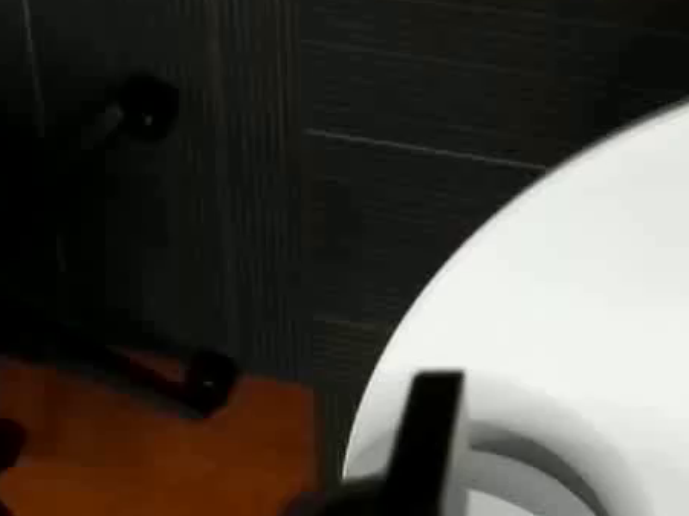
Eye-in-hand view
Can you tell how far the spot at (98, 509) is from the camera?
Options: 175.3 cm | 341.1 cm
175.3 cm

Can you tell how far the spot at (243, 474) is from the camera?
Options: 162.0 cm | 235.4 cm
162.0 cm

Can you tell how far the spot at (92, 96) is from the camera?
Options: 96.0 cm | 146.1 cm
146.1 cm

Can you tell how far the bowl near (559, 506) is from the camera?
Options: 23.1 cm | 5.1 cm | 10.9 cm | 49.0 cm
49.0 cm

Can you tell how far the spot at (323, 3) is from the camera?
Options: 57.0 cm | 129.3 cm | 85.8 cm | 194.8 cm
129.3 cm

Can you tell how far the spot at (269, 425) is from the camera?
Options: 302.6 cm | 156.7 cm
156.7 cm

